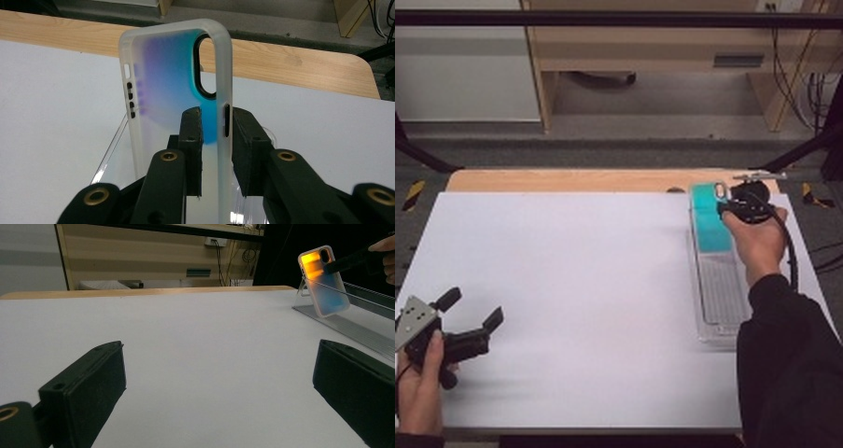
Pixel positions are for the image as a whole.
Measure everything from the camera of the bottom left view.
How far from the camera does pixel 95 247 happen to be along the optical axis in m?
1.209

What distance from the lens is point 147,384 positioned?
0.684ft

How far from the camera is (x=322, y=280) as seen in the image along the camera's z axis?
43.1 cm

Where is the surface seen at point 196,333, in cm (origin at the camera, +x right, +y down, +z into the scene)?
(-0.3, -0.4, 31.3)

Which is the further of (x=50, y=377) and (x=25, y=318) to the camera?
(x=25, y=318)

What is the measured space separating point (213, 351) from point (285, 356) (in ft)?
0.351

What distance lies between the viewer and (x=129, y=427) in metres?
0.166

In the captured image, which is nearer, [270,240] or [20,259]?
[20,259]

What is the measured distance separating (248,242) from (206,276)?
443 mm

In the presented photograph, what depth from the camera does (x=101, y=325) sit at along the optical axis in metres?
0.296

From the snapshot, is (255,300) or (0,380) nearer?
(0,380)

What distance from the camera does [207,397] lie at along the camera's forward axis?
20.4 centimetres

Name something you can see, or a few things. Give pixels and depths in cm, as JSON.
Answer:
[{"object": "phone case", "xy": [324, 281], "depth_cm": 43.1}]

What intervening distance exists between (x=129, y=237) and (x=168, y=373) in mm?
1286

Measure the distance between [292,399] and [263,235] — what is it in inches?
61.33

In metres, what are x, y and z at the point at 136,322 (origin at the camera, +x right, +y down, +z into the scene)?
(-0.096, -0.021, 0.318)

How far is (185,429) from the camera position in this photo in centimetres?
17.1

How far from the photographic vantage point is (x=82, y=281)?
127.8cm
